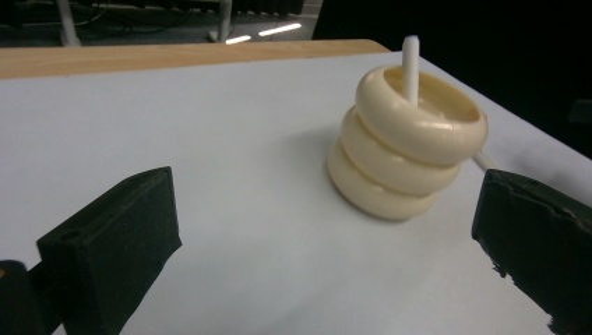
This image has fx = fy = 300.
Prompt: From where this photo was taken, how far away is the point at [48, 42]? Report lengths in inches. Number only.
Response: 56.8

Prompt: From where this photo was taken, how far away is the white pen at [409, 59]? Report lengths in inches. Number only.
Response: 9.4

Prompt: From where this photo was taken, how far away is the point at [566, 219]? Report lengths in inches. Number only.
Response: 2.5

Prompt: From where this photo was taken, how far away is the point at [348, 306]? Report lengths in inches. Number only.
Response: 7.7

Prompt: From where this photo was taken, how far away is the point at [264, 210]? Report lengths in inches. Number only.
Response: 9.2

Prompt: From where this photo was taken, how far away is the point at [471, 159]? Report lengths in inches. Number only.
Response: 14.7

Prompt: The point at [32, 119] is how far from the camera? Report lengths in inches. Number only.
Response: 9.3

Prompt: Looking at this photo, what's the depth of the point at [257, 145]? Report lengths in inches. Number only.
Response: 11.2

